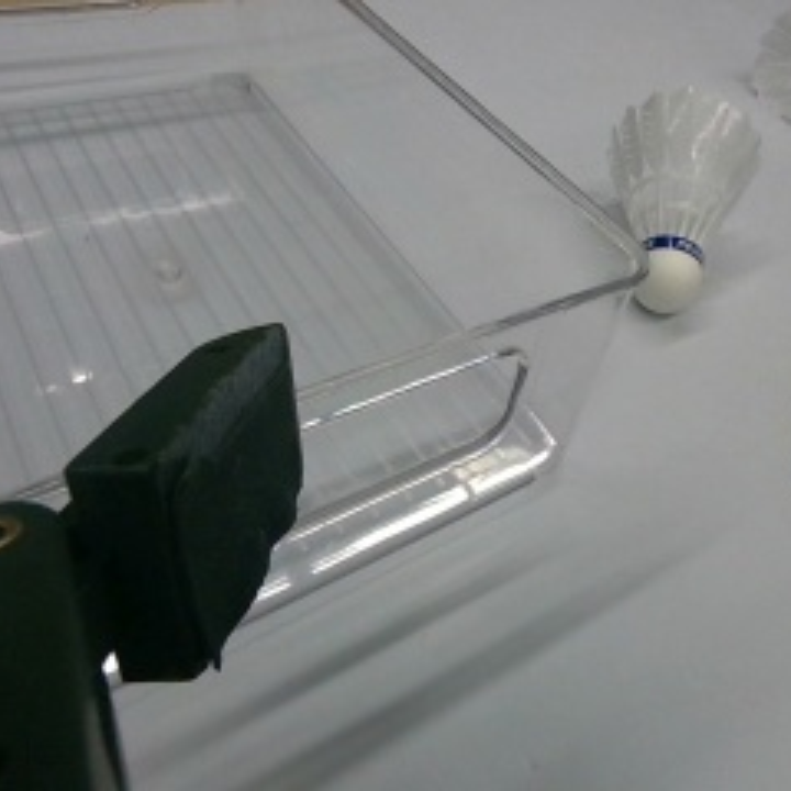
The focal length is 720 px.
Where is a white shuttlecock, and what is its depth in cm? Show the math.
Pixel: (687, 140)
Opposite edges: (610, 170), (721, 220)
Span in the image = √((721 − 610)² + (220 − 170)²) = 122 px
Actual span ≈ 5.0 cm
Distance from the camera = focal length × actual span ÷ span in the image = 720 × 5.0 ÷ 122 = 29.5 cm
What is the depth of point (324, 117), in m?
0.33
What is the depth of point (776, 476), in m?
0.23
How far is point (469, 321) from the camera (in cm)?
25.3
